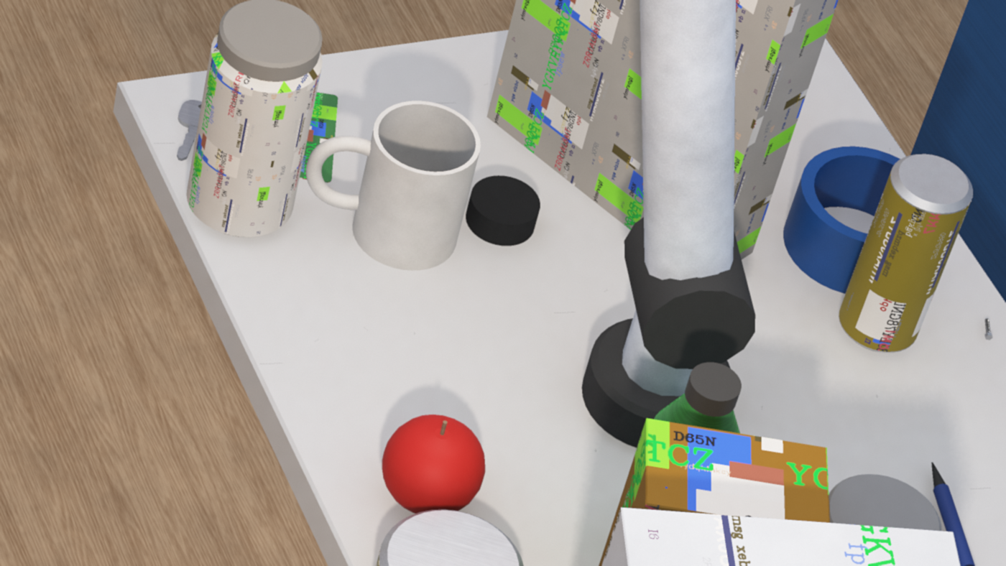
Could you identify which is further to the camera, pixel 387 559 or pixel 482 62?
pixel 482 62

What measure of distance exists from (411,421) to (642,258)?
17.1cm

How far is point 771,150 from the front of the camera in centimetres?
210.6

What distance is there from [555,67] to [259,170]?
224 millimetres

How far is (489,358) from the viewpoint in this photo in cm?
207.6

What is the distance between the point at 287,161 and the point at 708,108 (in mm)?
323

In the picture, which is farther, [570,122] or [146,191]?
[146,191]

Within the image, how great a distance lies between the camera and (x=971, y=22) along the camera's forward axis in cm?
250.5

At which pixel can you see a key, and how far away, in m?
[190, 122], 2.172 m

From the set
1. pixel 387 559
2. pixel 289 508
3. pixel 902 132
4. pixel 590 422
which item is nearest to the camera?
pixel 387 559

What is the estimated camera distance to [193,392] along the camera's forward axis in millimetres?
2843

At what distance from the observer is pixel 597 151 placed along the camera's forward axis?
2.172 metres

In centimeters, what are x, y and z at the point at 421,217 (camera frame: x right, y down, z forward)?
(-5.1, -4.1, 208.6)

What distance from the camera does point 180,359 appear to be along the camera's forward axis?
2868 mm

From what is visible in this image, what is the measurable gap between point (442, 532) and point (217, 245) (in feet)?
0.943

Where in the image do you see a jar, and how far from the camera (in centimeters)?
[255, 118], 203.1 centimeters

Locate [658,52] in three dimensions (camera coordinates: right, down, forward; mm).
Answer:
(86, -127, 1838)

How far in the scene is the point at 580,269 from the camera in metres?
2.149

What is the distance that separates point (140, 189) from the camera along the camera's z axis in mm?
3008
